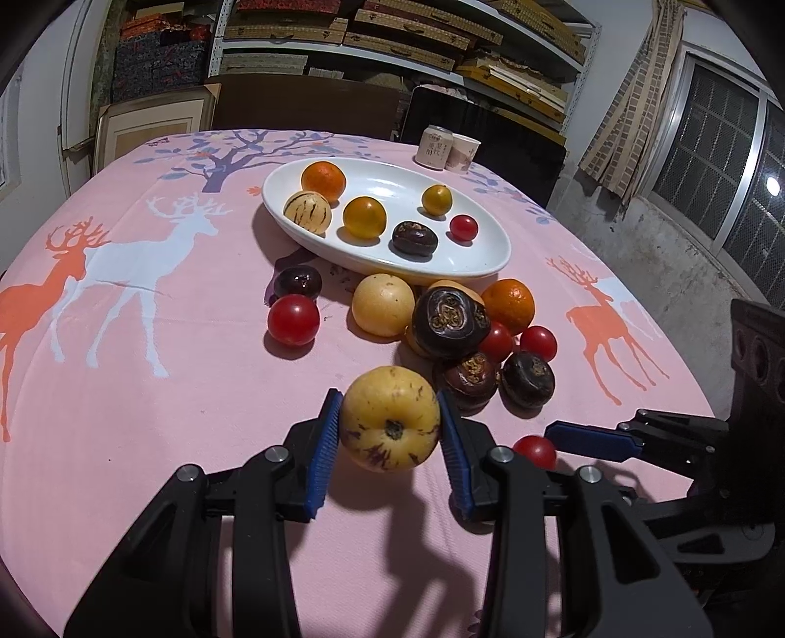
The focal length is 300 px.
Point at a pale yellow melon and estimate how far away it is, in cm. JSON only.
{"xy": [383, 305], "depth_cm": 18.3}
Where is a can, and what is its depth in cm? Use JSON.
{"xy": [434, 146], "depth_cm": 53.4}
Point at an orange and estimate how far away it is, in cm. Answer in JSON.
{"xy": [509, 305], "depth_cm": 20.5}
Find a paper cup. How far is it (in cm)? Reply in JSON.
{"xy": [462, 152], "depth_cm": 56.3}
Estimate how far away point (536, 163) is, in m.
1.399
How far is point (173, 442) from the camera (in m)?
0.109
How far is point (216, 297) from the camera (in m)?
0.183
